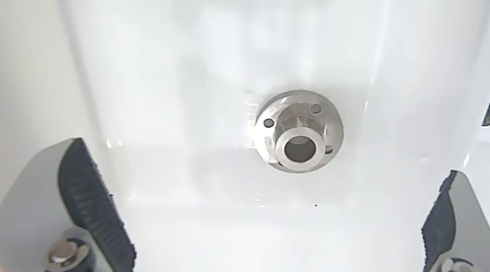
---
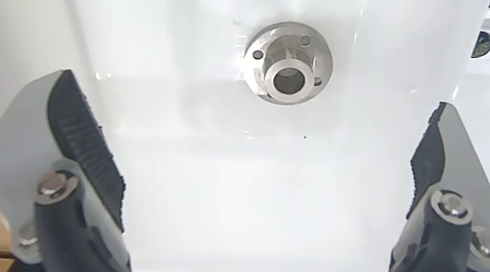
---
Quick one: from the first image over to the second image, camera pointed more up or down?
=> down
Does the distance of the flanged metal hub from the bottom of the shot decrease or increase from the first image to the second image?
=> increase
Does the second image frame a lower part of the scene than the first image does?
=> yes
